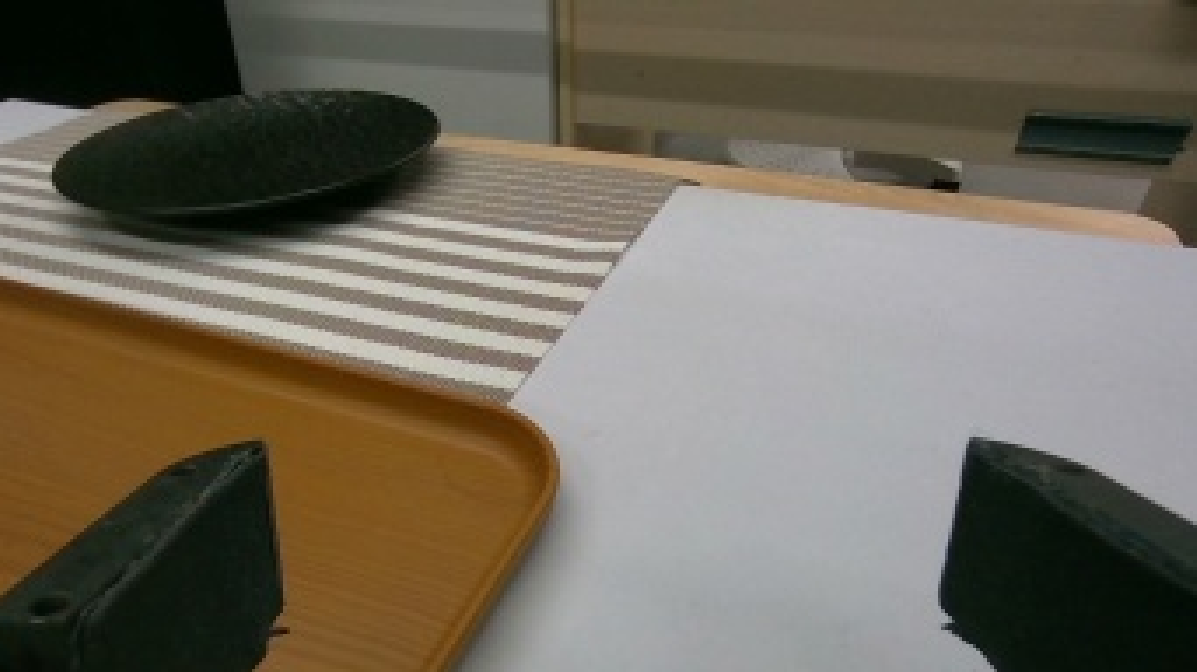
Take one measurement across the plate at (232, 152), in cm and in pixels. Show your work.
Physical size ≈ 20.4 cm
Opposite edges: (53, 177), (439, 128)
Size in the image = sqrt((439 - 53)^2 + (177 - 128)^2) = 389 px
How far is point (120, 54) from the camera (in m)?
1.210
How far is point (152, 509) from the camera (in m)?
0.075
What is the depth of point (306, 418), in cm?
24.9
